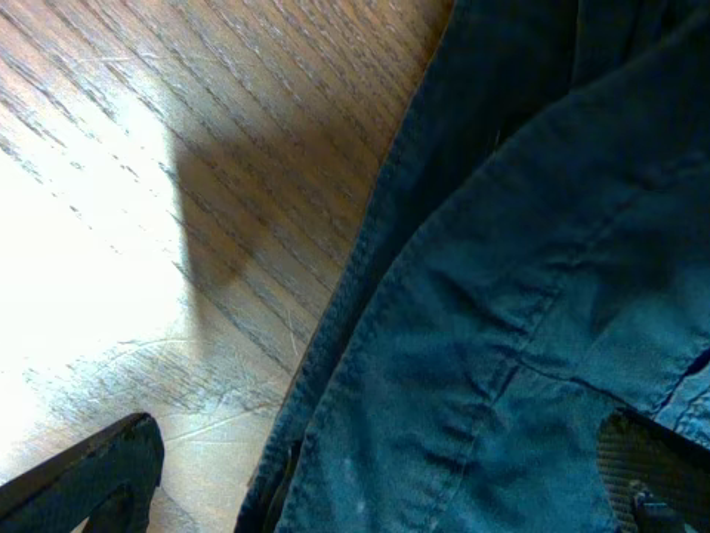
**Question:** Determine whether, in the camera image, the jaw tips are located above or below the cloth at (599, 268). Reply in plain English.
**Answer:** The jaw tips appear below the cloth at (599, 268) in the camera image.

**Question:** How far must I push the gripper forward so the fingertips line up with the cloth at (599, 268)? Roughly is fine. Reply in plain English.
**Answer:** Something like 2 in.

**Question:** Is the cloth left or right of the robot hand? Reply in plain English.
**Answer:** That's right.

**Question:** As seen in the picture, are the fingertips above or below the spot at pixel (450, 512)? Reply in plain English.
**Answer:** The fingertips appear above the spot at pixel (450, 512) in the picture.

